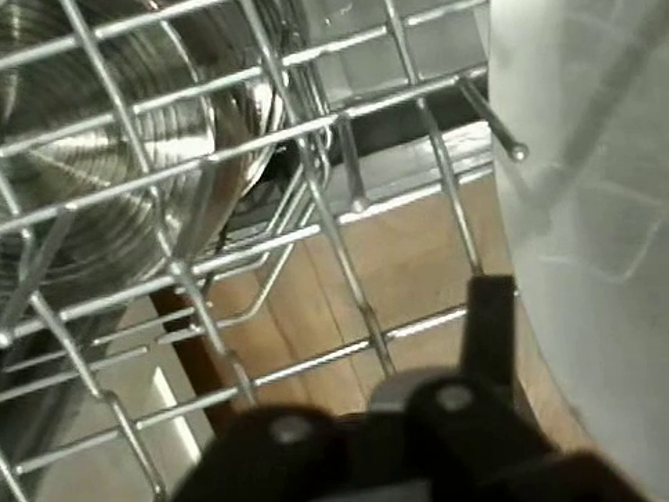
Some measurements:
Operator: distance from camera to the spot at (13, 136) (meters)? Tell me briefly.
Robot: Relative to the camera, the spot at (13, 136) sits at a depth of 0.527 m.
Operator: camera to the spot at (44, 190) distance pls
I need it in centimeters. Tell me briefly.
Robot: The spot at (44, 190) is at a depth of 53.6 cm.
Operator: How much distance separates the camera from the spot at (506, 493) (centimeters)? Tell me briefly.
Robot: The camera is separated from the spot at (506, 493) by 9.5 cm.
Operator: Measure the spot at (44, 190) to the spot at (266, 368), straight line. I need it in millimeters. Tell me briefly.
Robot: The distance separating the spot at (44, 190) and the spot at (266, 368) is roughly 529 mm.
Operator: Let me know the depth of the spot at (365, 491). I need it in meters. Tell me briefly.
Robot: Measured from the camera, the spot at (365, 491) is 0.115 m away.
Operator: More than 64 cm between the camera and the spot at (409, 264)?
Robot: Yes
